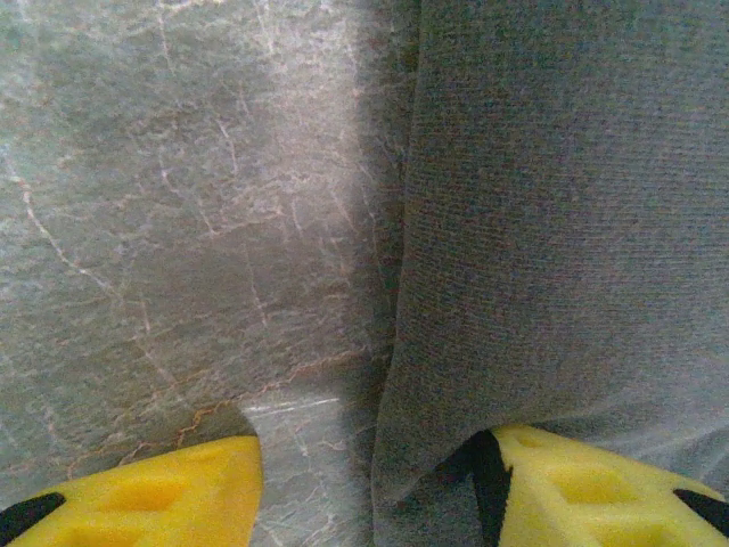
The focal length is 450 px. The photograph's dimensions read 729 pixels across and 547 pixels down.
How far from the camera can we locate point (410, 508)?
0.10 metres

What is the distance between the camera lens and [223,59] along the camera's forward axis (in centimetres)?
6.9

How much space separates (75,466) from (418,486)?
2.73 inches

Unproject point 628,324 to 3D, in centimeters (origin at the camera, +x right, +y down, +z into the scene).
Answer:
(4.9, 0.9, 8.1)

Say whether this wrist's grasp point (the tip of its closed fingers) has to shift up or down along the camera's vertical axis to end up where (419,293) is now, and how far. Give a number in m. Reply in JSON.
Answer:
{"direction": "up", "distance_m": 0.031}

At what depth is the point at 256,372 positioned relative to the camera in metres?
0.09

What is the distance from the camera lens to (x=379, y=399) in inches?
4.00

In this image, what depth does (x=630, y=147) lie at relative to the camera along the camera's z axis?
0.07 meters

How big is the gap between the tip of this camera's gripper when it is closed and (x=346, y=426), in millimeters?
8

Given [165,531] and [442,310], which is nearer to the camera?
[165,531]

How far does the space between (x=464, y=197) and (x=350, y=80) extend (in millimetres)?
28

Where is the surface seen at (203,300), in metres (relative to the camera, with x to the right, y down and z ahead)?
(-0.028, 0.005, 0.080)

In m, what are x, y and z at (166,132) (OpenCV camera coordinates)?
(-0.030, -0.022, 0.070)

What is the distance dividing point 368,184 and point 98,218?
0.150ft

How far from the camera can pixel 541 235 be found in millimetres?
74

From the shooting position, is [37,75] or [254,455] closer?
[37,75]

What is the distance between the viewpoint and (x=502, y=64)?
68 millimetres

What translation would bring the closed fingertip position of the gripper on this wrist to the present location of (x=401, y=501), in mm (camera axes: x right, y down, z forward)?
(9, 18, 10)

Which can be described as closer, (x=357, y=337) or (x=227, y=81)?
(x=227, y=81)

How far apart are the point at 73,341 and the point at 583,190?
88 millimetres

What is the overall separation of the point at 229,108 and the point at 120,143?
0.02 metres

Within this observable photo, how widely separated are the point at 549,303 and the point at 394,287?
0.100 ft

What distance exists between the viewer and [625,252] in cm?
7.7

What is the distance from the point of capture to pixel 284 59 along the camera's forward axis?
72mm

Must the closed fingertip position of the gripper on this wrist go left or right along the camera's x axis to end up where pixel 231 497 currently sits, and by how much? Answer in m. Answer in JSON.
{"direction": "left", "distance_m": 0.023}
